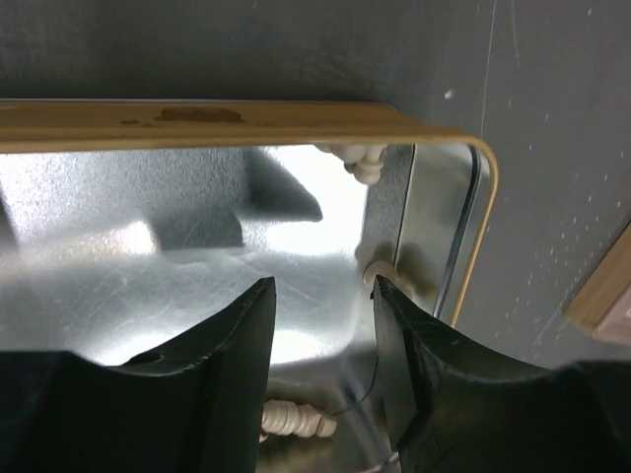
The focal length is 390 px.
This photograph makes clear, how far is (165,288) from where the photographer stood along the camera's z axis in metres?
0.162

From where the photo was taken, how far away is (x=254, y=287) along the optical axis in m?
0.129

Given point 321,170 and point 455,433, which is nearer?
point 455,433

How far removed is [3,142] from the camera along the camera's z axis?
0.079 metres

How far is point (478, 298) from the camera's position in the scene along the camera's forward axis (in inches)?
9.64

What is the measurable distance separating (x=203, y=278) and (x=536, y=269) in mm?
212

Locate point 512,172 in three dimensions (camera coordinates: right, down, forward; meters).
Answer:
(0.103, -0.035, 0.207)

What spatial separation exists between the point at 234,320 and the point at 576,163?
0.219m

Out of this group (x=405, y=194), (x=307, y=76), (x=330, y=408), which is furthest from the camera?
(x=330, y=408)

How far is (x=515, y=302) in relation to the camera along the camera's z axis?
0.261 m

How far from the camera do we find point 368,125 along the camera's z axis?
0.118 m

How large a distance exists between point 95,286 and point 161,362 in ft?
0.334

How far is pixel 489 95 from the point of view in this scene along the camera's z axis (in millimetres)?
179

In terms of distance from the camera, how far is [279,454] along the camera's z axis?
0.210 m

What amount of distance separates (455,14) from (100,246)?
0.169 m

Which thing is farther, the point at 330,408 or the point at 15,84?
the point at 330,408

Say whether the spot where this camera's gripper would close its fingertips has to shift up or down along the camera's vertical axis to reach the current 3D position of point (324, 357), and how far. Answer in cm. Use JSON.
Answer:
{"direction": "down", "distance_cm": 4.8}

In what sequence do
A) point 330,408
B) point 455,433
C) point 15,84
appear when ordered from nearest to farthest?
point 455,433, point 15,84, point 330,408

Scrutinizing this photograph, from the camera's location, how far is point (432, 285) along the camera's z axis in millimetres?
168

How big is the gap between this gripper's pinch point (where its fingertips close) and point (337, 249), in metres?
0.039

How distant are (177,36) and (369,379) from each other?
204 millimetres

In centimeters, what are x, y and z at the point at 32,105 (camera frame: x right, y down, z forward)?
(-8.6, -3.9, 11.3)

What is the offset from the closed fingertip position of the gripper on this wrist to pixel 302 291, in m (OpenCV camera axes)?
(-0.010, 0.007, 0.039)

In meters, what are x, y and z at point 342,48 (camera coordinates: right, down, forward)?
(0.008, -0.072, 0.147)

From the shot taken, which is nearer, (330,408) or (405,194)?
(405,194)

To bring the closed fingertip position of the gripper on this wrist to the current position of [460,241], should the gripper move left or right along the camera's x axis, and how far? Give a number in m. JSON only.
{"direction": "right", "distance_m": 0.053}

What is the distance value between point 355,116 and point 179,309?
0.364 ft
